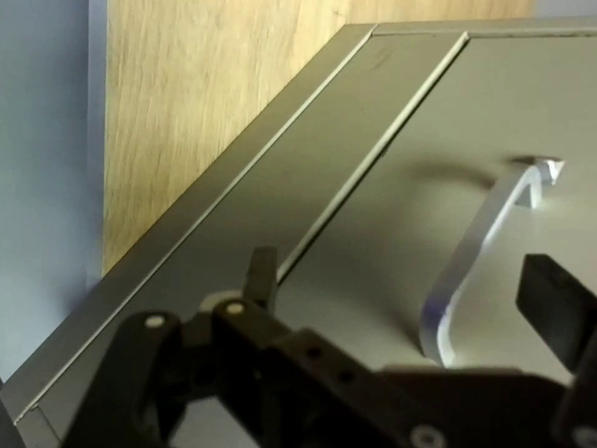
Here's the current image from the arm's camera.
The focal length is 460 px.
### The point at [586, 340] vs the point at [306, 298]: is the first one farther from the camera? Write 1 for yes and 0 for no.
0

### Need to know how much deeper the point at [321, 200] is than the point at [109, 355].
The point at [321, 200] is farther by 173 mm.

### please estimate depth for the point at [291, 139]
Roughly 326 mm from the viewpoint.

